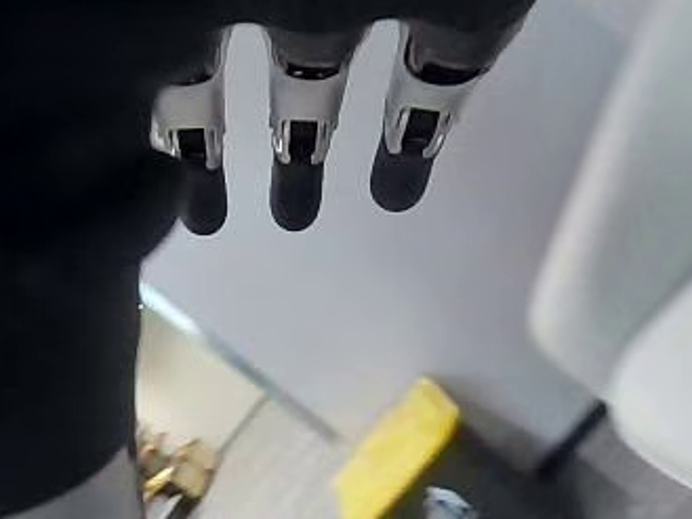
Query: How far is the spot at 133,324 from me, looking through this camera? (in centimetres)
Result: The depth is 6 centimetres.
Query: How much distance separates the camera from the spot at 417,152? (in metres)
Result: 0.15 metres from the camera.
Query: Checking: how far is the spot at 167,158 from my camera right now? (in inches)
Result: About 2 inches.
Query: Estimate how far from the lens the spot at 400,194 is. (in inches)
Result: Roughly 6 inches from the viewpoint.
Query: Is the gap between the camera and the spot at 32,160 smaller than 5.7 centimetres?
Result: yep
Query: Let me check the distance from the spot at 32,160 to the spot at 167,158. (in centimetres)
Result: Around 1 centimetre, point to point.
